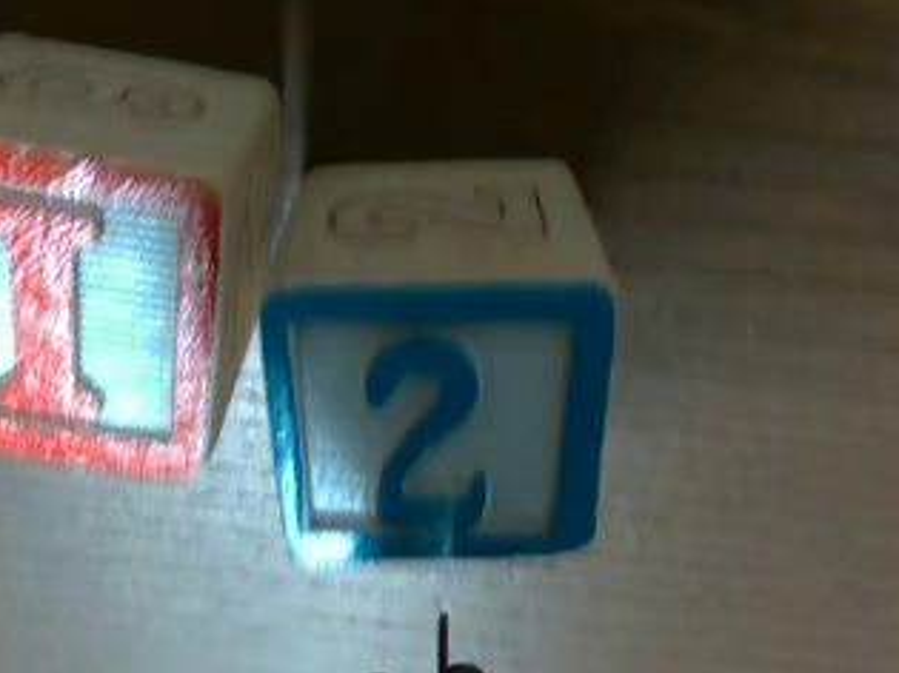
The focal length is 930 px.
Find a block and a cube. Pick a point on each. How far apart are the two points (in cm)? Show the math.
Block: at (440, 300), depth: about 7.4 cm
Cube: at (67, 169), depth: about 6.9 cm
Gap across the image: about 3.0 cm
Depth gap = 7.4 - 6.9 = 0.5 cm
Total distance = sqrt(gap across the image^2 + depth gap^2) = sqrt(3.0^2 + 0.5^2) = 3.0 cm
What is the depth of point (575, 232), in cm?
8.2
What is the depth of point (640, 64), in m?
0.092
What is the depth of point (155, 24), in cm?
9.2
